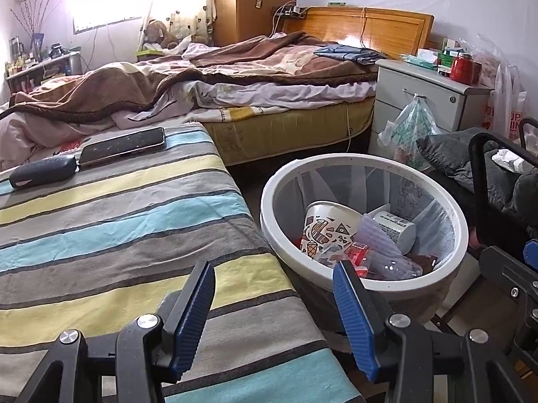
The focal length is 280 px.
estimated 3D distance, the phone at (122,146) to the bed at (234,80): 67.6 cm
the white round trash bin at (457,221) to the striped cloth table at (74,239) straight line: 43.2 cm
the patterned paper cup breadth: 5.5 cm
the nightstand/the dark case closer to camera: the dark case
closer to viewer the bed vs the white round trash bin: the white round trash bin
